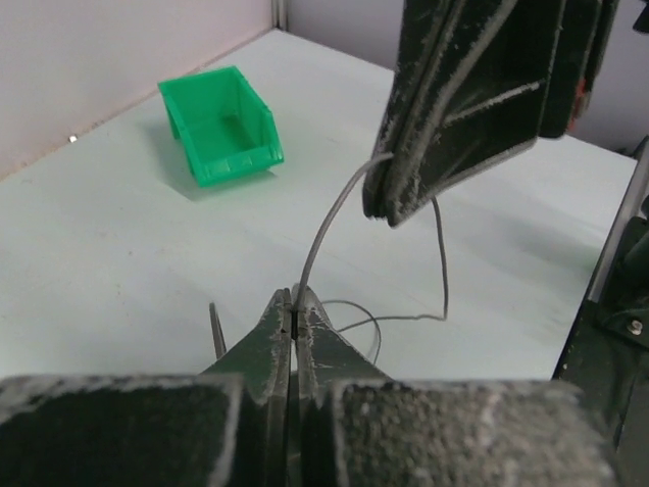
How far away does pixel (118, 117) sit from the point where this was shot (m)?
Close to 0.686m.
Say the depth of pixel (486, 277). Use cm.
It's 52.3cm away.
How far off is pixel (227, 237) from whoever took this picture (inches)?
Approximately 21.3in.
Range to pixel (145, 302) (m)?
Roughly 0.473m from the viewpoint.
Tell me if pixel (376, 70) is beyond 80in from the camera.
Nope
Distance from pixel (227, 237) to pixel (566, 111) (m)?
Just about 0.430m.
